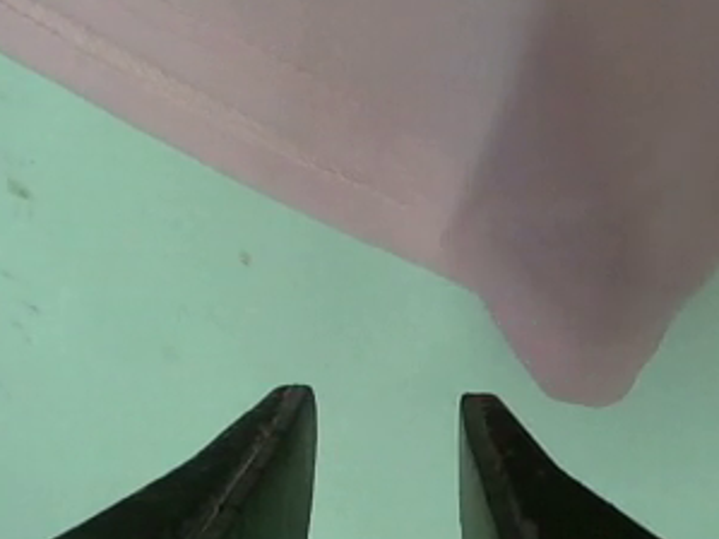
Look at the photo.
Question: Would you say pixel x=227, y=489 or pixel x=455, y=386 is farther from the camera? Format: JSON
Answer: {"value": "pixel x=455, y=386"}

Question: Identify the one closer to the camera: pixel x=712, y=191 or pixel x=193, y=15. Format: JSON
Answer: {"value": "pixel x=712, y=191"}

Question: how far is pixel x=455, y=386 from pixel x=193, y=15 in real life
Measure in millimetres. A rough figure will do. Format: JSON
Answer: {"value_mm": 98}

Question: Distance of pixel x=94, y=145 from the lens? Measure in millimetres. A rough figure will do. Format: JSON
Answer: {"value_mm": 222}

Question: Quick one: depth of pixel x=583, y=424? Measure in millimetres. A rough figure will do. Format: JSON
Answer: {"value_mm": 206}

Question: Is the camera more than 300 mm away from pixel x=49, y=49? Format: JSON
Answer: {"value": false}

